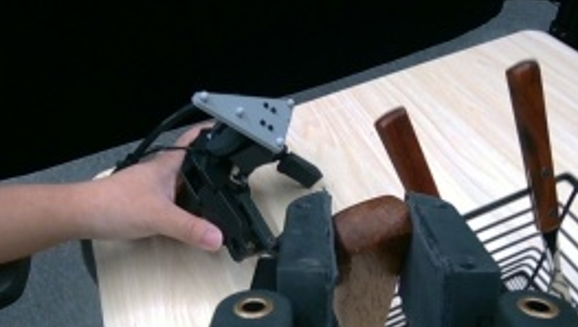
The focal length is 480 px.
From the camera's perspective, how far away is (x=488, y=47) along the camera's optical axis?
61.3 cm

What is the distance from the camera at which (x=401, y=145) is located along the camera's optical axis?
224mm

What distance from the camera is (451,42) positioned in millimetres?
1558

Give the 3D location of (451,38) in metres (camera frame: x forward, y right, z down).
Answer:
(1.557, 0.533, -0.408)

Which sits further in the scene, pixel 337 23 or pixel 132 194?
pixel 337 23

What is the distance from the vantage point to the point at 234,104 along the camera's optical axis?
1.122 feet

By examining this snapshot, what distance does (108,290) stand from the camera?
412 mm

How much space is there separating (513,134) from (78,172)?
1224 millimetres

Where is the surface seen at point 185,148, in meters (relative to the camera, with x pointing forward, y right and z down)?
(0.374, -0.078, -0.011)

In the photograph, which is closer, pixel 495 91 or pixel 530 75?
pixel 530 75

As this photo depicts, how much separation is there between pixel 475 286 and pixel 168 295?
36.4 centimetres

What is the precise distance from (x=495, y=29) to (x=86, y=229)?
5.351 feet

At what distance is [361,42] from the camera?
1414mm

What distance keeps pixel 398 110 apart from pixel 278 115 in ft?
0.506

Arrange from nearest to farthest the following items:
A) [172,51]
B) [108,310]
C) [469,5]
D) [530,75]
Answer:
[530,75] < [108,310] < [172,51] < [469,5]

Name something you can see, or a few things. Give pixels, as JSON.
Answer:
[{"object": "brown wooden-handled utensil", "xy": [365, 266]}]

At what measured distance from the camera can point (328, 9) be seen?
51.00 inches

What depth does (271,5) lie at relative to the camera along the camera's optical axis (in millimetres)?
1222
